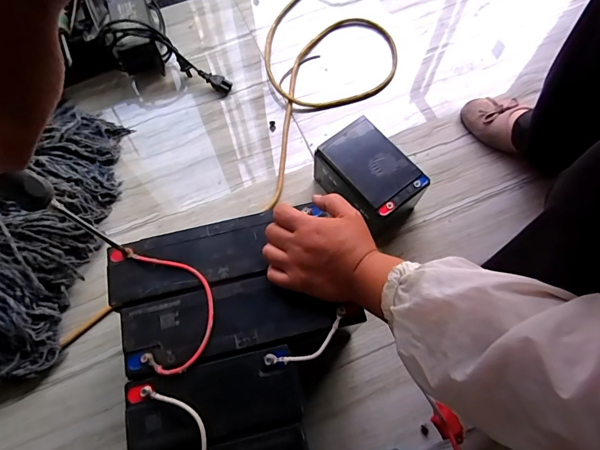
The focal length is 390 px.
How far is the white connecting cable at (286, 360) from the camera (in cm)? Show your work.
Edge pixels: (265, 365), (345, 313)
Real size: about 10.2 cm
Apparent size = sqrt((345 - 265)^2 + (365 - 313)^2) = 95 px
Distance from the camera = focal length * real size / apparent size = 390 * 10.2 / 95 = 41.9 cm
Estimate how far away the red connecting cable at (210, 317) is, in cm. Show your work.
Edge pixels: (164, 259), (180, 373)
Real size: about 12.9 cm
Apparent size = sqrt((180 - 164)^2 + (373 - 259)^2) = 115 px
Distance from the camera = focal length * real size / apparent size = 390 * 12.9 / 115 = 43.7 cm
